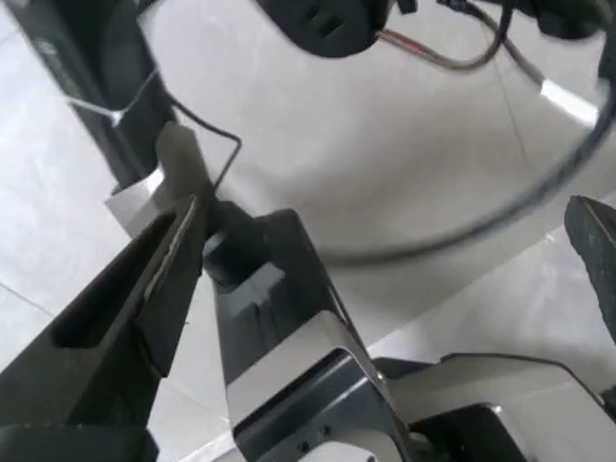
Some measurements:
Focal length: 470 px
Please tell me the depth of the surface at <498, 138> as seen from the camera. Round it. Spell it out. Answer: seventy-seven centimetres
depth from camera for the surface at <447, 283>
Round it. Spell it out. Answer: ninety-one centimetres
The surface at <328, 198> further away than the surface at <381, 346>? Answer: no
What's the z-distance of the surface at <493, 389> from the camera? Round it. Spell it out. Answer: fifty-six centimetres
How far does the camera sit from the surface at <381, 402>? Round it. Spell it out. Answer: forty centimetres
